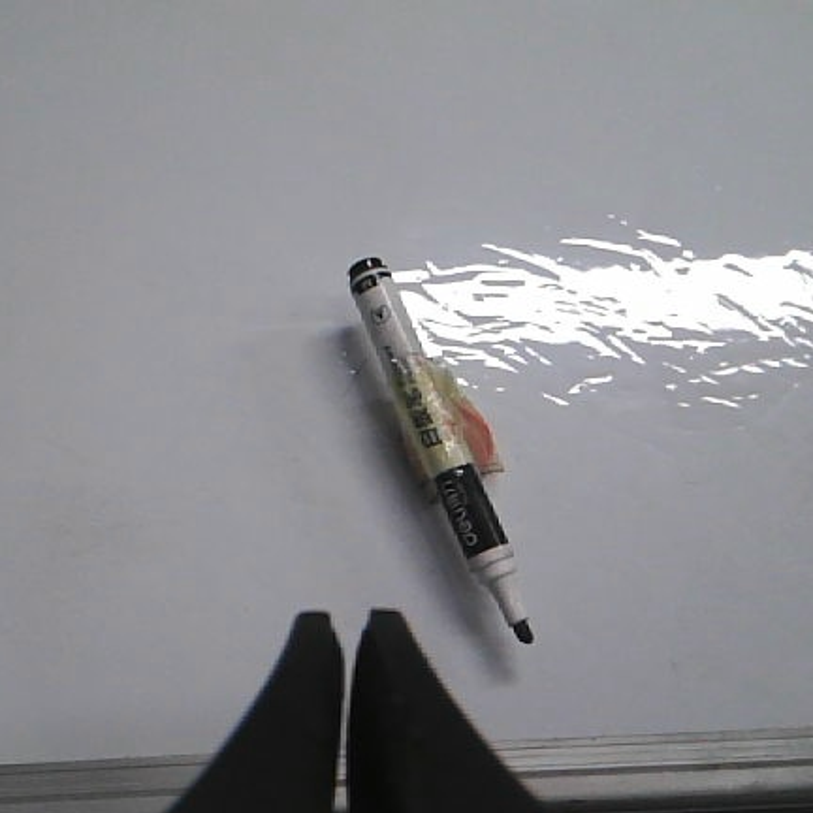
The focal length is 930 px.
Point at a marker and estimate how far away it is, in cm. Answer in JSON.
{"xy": [424, 413], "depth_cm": 29.3}
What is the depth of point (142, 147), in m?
0.361
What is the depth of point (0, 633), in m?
0.288
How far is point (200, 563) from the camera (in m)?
0.299
